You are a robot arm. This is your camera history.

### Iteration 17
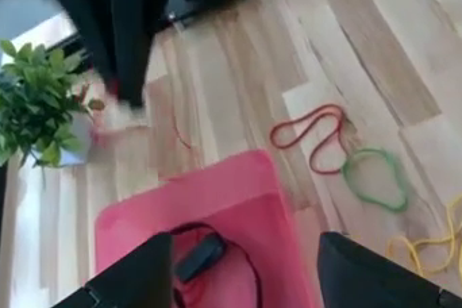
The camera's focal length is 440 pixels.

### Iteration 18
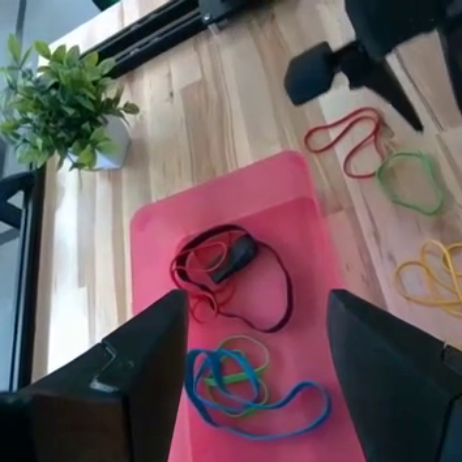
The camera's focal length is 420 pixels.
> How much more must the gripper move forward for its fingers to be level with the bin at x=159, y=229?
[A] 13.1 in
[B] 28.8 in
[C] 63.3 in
[A]
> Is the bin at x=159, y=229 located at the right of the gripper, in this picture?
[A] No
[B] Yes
[A]
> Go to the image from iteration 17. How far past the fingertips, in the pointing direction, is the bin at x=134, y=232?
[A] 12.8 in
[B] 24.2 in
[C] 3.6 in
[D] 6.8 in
[A]
